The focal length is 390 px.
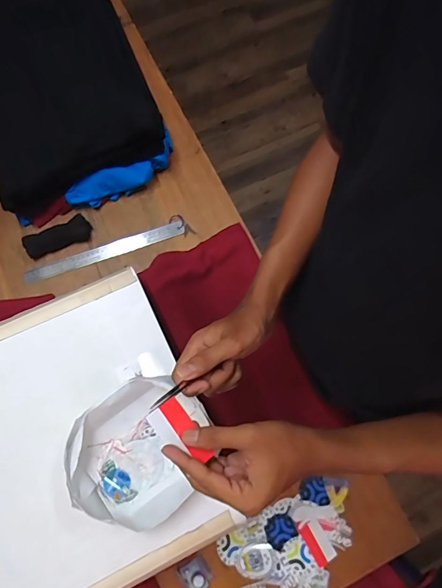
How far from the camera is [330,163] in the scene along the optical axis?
46.9cm

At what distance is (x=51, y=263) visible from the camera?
0.767 metres

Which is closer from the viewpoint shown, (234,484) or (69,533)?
(234,484)

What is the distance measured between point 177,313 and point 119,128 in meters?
0.371

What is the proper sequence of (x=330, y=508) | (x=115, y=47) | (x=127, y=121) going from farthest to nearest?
(x=115, y=47) > (x=127, y=121) > (x=330, y=508)

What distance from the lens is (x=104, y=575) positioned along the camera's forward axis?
1.636 ft

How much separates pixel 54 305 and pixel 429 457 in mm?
512

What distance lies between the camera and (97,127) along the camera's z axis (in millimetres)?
745

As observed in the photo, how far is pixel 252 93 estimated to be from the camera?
5.921 feet

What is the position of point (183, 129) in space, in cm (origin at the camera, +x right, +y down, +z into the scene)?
(-8.0, -35.6, 84.2)

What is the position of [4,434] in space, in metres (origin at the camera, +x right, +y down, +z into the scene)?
(-0.302, 0.196, 0.543)

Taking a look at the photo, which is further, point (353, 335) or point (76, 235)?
point (76, 235)

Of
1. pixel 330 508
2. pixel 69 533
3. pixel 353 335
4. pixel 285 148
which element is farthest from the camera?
pixel 285 148

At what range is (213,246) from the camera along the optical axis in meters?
0.767

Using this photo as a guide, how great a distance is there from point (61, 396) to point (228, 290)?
0.349m

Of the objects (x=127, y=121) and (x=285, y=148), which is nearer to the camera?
(x=127, y=121)

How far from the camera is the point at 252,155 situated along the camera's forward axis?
5.618ft

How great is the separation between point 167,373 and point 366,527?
43.6 cm

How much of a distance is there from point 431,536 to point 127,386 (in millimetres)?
1362

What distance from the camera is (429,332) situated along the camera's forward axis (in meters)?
0.426

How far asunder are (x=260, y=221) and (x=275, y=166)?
0.906ft

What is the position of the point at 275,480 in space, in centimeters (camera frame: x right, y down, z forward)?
(5.0, 16.9, 35.4)

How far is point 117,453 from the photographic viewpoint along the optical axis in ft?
1.735
